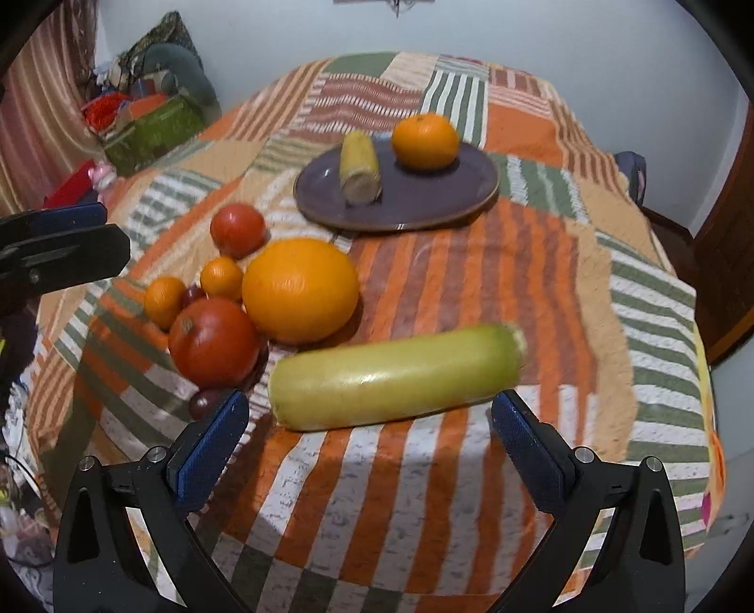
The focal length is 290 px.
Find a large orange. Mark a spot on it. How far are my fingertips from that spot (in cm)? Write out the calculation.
Where the fingertips would meet: at (370, 393), depth ≈ 12.9 cm
Large orange: at (302, 284), depth ≈ 13.5 cm
Ahead = object depth - fingertip depth = 13.5 - 12.9 = 0.6 cm
Right of the fingertips ≈ -3.2 cm
Down from the fingertips ≈ -5.0 cm
Distance = sqrt(ahead^2 + right^2 + down^2) = sqrt(0.6^2 + (-3.2)^2 + (-5.0)^2) = 6.0 cm
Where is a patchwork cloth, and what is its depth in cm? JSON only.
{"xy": [414, 514], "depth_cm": 9.0}
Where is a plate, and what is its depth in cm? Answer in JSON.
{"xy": [414, 201], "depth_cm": 23.4}
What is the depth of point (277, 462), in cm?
10.6
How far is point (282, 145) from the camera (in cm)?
33.6
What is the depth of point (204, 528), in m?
0.08
